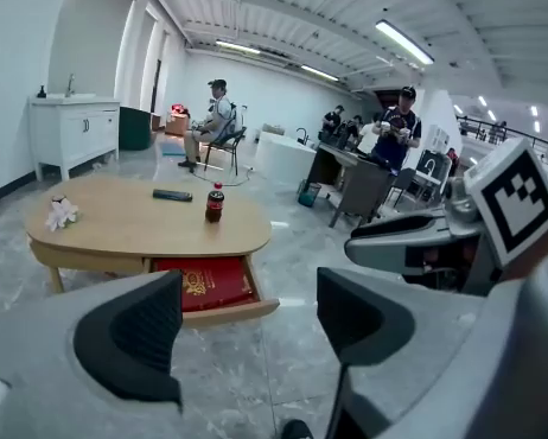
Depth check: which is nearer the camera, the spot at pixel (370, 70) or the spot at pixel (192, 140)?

The spot at pixel (192, 140)

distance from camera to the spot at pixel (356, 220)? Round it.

2.3 metres

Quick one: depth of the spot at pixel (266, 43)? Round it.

3.1 metres

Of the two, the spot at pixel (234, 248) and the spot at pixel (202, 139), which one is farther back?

The spot at pixel (202, 139)

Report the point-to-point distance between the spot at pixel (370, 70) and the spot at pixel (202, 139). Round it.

4.9 metres

